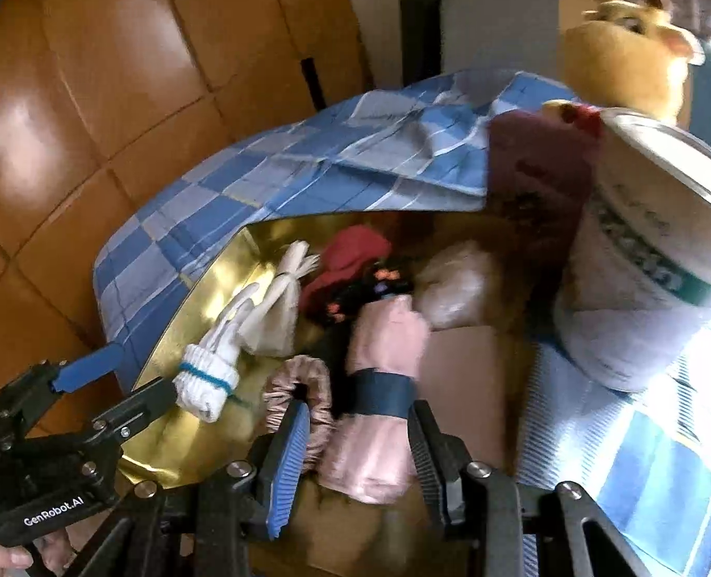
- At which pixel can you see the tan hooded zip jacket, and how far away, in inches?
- This photo doesn't show any tan hooded zip jacket.
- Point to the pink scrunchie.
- (x=305, y=377)
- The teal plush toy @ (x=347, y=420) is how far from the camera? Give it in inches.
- The camera can't see the teal plush toy from here.
